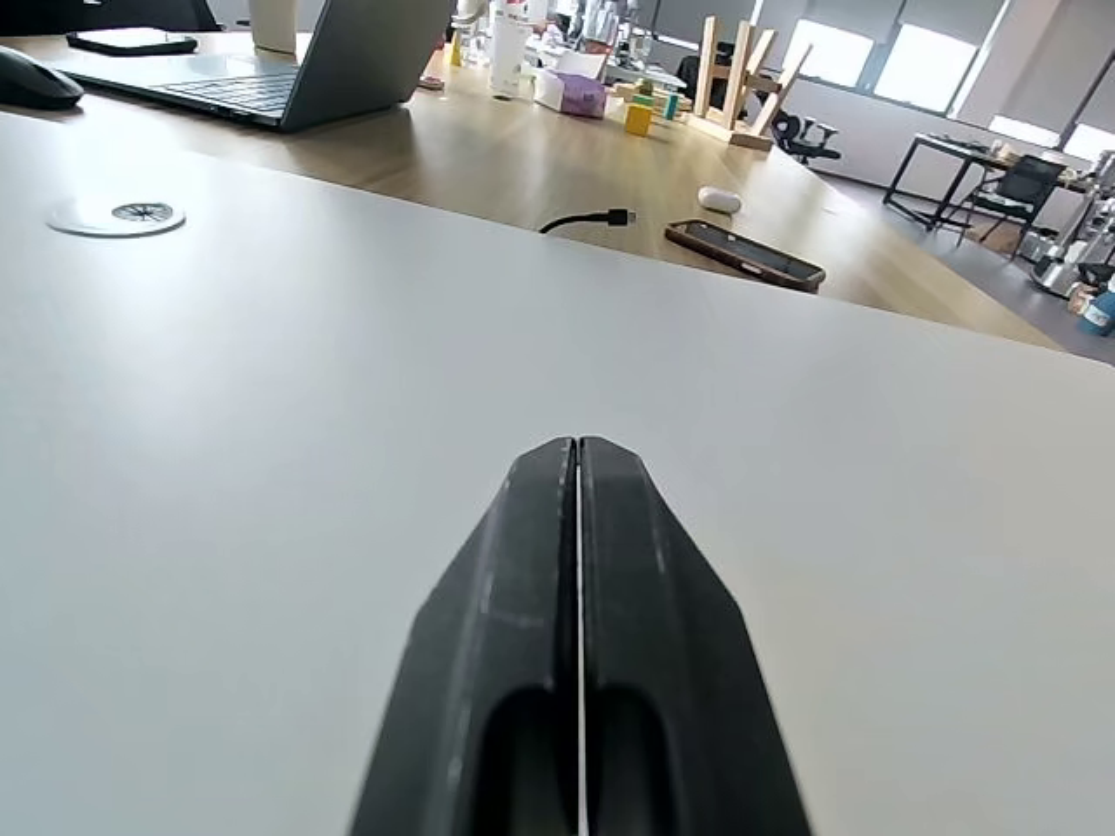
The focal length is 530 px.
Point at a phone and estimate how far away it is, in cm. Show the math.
Pixel: (753, 256)
Edges: (670, 225), (819, 286)
Apparent span = √((819 - 670)² + (286 - 225)²) = 161 px
Physical span ≈ 16.1 cm
Distance from the camera = focal length × physical span / apparent span = 530 × 16.1 / 161 = 53.0 cm
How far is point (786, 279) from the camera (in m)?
0.499
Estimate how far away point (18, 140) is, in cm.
34.4
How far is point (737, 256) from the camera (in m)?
0.514
